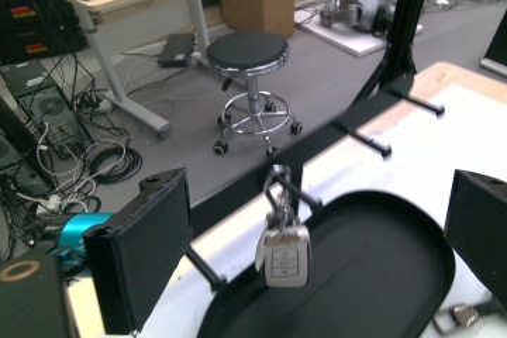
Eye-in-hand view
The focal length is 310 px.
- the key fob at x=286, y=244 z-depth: 23.4 cm
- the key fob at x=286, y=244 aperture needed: 3.6 cm
